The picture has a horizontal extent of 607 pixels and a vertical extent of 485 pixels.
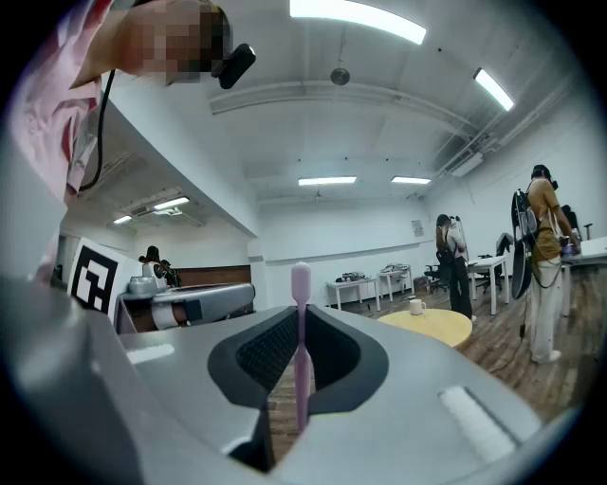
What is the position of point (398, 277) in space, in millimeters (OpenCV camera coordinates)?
(2721, 1094, 3648)

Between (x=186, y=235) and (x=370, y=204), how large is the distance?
5988mm

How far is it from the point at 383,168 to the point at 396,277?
3.02 metres

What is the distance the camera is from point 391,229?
13.036ft

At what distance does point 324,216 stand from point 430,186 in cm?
355.7

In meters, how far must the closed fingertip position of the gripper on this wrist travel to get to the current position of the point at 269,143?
2.94

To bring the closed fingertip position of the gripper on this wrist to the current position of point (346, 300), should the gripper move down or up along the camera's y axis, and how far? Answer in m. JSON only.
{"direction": "down", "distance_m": 1.603}

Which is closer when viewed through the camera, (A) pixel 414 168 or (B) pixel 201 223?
(A) pixel 414 168

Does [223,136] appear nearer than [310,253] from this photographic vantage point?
Yes

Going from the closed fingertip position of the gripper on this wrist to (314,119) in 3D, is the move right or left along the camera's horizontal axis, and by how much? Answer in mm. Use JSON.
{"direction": "right", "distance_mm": 167}

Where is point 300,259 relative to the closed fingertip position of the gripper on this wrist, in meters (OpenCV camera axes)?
(-0.114, 0.482, 3.734)

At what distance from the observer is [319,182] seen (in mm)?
2730

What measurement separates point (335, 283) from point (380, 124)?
3370 millimetres

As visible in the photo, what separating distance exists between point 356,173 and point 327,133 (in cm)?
145.5

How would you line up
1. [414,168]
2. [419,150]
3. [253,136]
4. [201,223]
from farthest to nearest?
[201,223] > [414,168] > [419,150] > [253,136]

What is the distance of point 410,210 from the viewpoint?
160.89 inches

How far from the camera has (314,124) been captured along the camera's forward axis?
2042 mm

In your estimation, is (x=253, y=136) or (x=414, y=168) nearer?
(x=253, y=136)

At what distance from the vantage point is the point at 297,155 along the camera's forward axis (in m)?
2.70

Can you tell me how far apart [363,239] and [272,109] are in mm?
3676

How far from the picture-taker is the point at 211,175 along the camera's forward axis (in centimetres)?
167.4

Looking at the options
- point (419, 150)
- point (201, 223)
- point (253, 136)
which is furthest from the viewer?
point (201, 223)

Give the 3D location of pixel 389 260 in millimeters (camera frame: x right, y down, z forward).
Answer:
(2483, 609, 3833)

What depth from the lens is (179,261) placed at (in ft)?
12.30

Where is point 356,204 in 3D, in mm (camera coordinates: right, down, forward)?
(1553, -1065, 4126)

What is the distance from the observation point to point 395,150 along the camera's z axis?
2.57m

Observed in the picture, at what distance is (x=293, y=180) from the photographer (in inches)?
134.70
